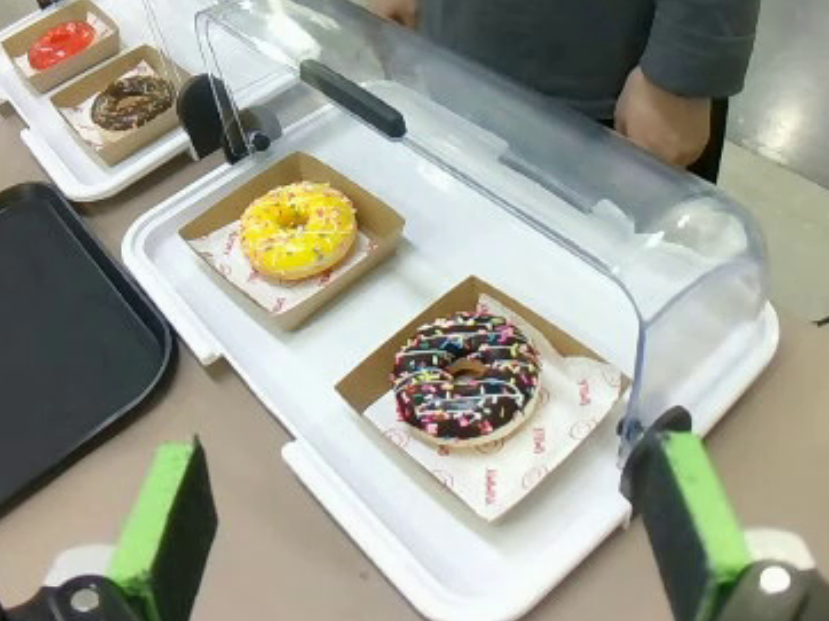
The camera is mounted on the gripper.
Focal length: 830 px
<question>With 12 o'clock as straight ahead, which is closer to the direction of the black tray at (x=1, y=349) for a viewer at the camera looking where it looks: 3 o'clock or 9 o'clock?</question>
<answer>9 o'clock</answer>
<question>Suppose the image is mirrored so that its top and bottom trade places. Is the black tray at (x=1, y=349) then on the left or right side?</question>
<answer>left</answer>
